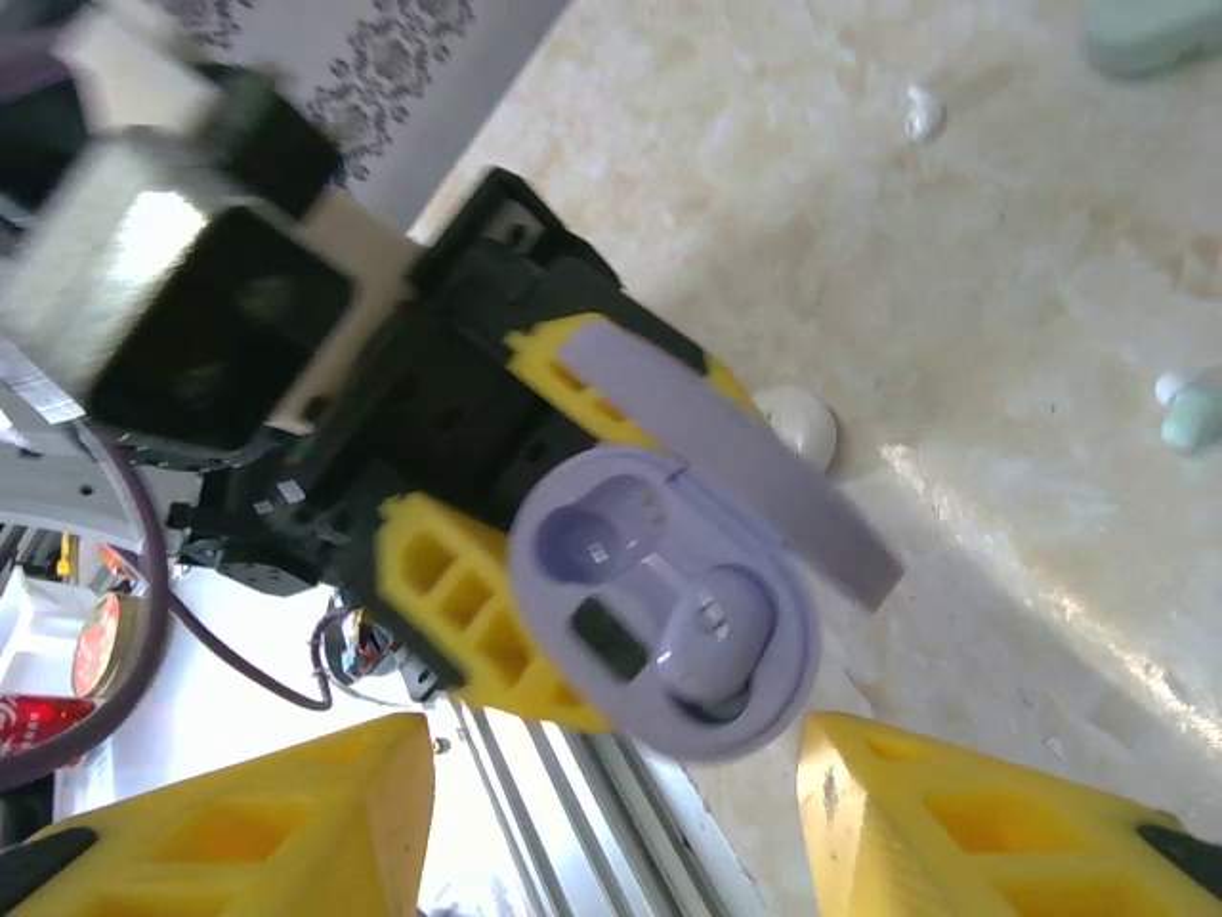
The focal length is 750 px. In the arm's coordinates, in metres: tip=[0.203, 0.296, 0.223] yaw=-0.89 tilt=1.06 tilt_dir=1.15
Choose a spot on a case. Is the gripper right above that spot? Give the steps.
Case: pixel (659, 612)
Going straight down, the gripper lands at: (732, 761)
Offset right in the image ≈ -0.009 m
Offset up in the image ≈ 0.023 m
Image right, in the arm's axes = (cos(yaw), sin(yaw)) = (cos(-0.89), sin(-0.89)) = (0.629, -0.777)
Image up, in the arm's axes = (-sin(yaw), cos(yaw)) = (0.777, 0.629)
Move = offset right · image right + offset up · image up = -0.009 · (0.629, -0.777) + 0.023 · (0.777, 0.629) = (0.012, 0.021) m
Goal = tip + move = (0.203, 0.296) + (0.012, 0.021) = (0.215, 0.317) m
Length of the move = √(0.012² + 0.021²) = 0.024 m
Lined up (within 0.02 m)? 0.024 ≥ 0.02, so no
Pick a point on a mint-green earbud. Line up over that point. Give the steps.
Mint-green earbud: pixel (1194, 411)
Going straight down, the gripper lands at: (732, 761)
Offset right in the image ≈ 0.075 m
Offset up in the image ≈ 0.107 m
Image right, in the arm's axes = (cos(yaw), sin(yaw)) = (cos(-0.89), sin(-0.89)) = (0.629, -0.777)
Image up, in the arm's axes = (-sin(yaw), cos(yaw)) = (0.777, 0.629)
Move = offset right · image right + offset up · image up = 0.075 · (0.629, -0.777) + 0.107 · (0.777, 0.629) = (0.130, 0.009) m
Goal = tip + move = (0.203, 0.296) + (0.130, 0.009) = (0.333, 0.305) m
Length of the move = √(0.130² + 0.009²) = 0.130 m
Lined up to begin with (within 0.02 m)? 0.130 ≥ 0.02, so no
